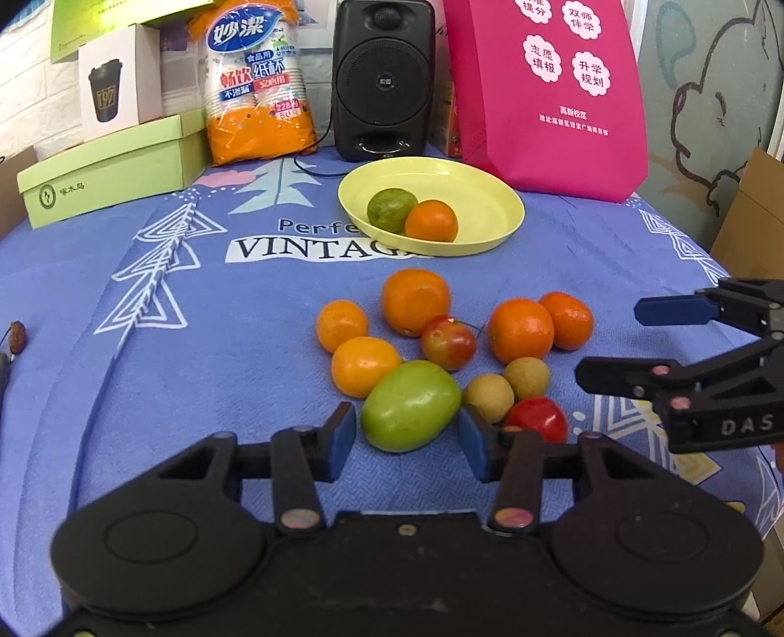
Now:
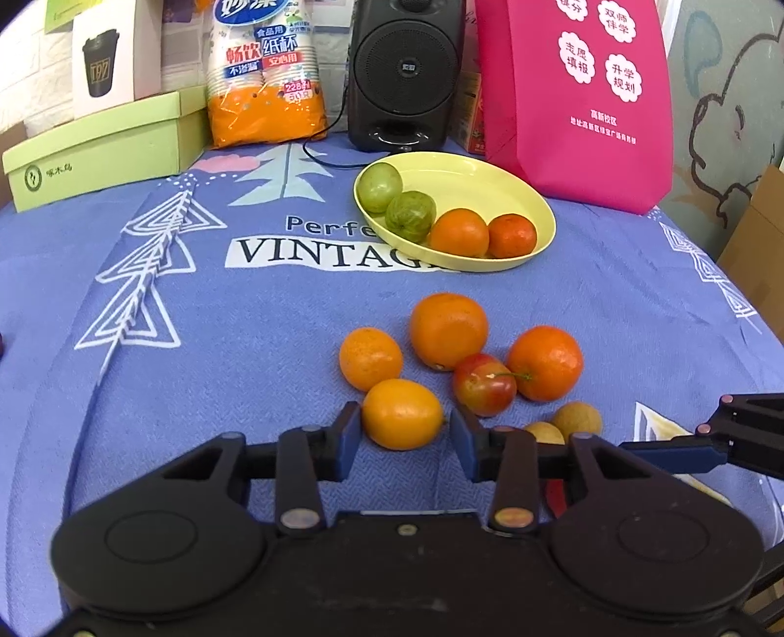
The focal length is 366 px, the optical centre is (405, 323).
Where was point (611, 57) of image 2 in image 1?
[578, 54]
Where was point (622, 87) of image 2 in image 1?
[590, 83]
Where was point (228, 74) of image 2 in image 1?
[223, 97]
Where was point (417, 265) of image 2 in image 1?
[394, 253]
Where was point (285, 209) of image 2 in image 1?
[278, 214]
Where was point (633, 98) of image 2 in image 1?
[602, 92]
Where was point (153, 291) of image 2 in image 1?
[163, 285]
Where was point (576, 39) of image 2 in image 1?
[542, 41]
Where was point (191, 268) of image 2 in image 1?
[196, 265]
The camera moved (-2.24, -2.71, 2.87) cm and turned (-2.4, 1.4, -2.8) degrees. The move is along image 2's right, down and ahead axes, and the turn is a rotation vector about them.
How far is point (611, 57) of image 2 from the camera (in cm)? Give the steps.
Same point in image 1: (578, 54)
Lens distortion: too large to triangulate
Depth ≈ 33.4 cm
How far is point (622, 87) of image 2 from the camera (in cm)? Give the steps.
Same point in image 1: (590, 83)
Lens distortion: too large to triangulate
Depth ≈ 35.2 cm
